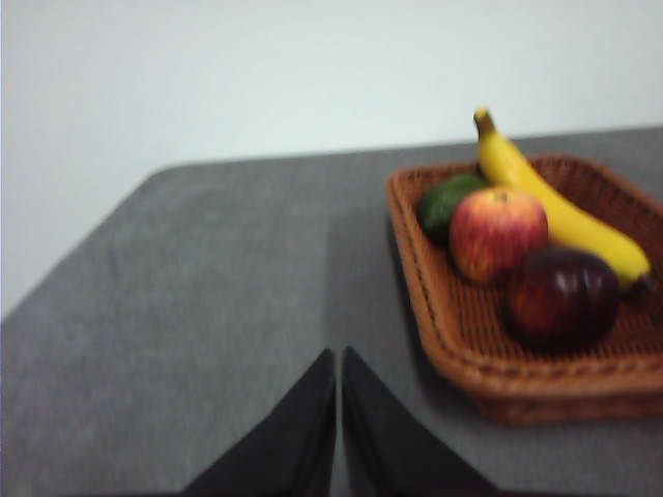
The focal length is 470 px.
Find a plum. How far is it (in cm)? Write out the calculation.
Location: (563, 294)
Edges: (556, 350), (568, 248)
Size in pixels = √((568 − 556)² + (350 − 248)²) = 103 px
Actual size ≈ 6.0 cm
Depth = focal length × actual size ÷ size in pixels = 470 × 6.0 ÷ 103 = 27.4 cm
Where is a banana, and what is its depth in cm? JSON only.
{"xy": [574, 228], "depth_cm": 35.1}
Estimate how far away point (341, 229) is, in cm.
48.8
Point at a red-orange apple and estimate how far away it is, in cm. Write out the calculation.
Location: (498, 223)
Edges: (456, 264), (533, 197)
Size in pixels = √((533 − 456)² + (264 − 197)²) = 102 px
Actual size ≈ 7.2 cm
Depth = focal length × actual size ÷ size in pixels = 470 × 7.2 ÷ 102 = 33.2 cm
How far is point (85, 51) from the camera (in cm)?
64.5
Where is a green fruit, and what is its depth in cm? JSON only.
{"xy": [436, 207], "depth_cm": 39.3}
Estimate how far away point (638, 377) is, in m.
0.204
